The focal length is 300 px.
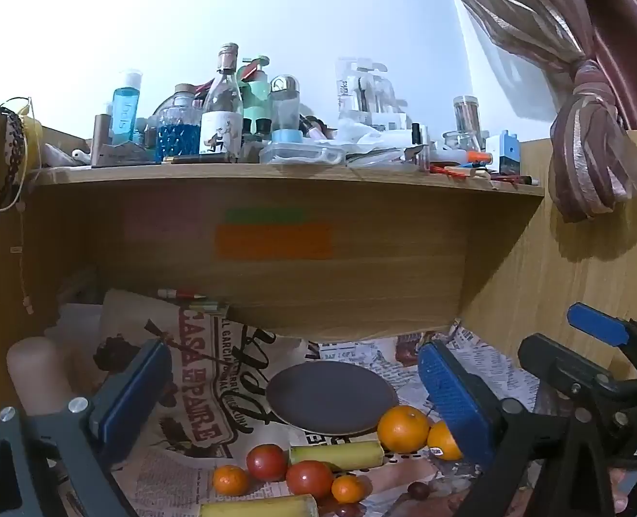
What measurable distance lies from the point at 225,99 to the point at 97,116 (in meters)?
0.173

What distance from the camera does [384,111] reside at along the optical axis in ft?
1.572

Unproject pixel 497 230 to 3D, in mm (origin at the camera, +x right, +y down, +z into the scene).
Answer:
(350, -53, 501)

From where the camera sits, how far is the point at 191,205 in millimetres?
480

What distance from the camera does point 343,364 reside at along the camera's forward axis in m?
0.509

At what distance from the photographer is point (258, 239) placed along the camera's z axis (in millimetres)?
516

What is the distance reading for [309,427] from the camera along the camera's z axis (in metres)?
0.341

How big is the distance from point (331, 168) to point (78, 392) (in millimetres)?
462

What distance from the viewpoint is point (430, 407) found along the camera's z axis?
1.319 feet

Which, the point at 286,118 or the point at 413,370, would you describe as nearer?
the point at 286,118

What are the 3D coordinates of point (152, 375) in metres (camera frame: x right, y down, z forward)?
(-0.055, 0.040, 0.083)

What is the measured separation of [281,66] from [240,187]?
0.251m

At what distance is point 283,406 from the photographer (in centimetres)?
39.0

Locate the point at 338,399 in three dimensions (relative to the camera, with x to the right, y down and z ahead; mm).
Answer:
(34, 218, 424)

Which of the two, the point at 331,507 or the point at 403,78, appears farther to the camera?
the point at 403,78

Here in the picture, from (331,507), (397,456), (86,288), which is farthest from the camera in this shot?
(86,288)

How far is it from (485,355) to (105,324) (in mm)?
681

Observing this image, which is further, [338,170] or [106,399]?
[338,170]

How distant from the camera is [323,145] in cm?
30.0

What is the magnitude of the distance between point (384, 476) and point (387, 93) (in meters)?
0.591

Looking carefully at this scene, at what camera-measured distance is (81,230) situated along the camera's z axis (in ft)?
1.355

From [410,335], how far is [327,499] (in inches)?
16.87

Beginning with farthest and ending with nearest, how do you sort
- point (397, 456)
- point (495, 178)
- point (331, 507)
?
point (495, 178), point (397, 456), point (331, 507)
